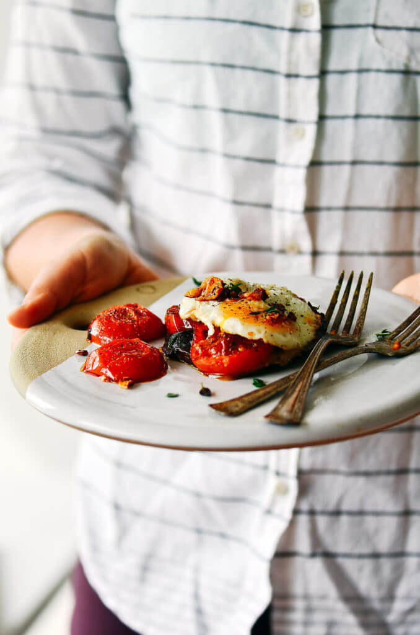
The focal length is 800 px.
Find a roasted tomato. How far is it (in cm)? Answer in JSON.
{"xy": [126, 362], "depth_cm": 50.3}
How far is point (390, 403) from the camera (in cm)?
46.3
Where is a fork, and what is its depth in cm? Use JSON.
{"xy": [310, 366], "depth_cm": 50.1}
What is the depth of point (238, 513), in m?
0.729
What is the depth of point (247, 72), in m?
0.684
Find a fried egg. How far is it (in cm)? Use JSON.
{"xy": [258, 315], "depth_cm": 53.6}
